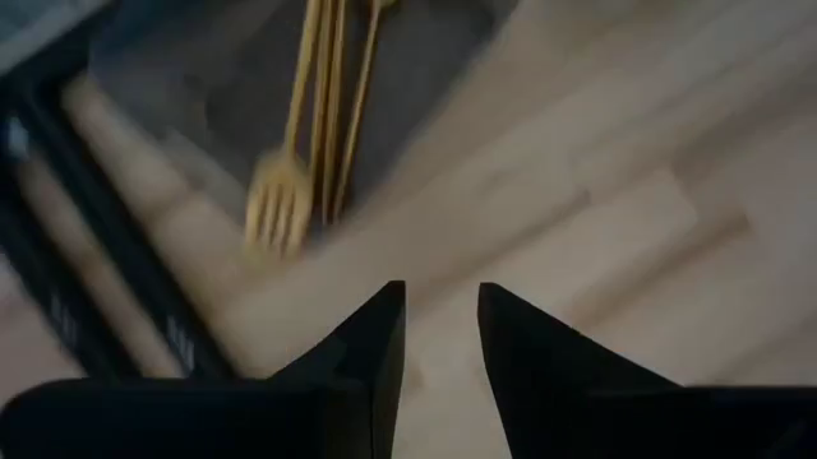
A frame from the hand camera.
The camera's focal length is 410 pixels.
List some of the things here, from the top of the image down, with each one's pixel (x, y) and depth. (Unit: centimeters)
- dark gray tray: [217, 75]; 25.8 cm
- black metal rack: [31, 92]; 24.6 cm

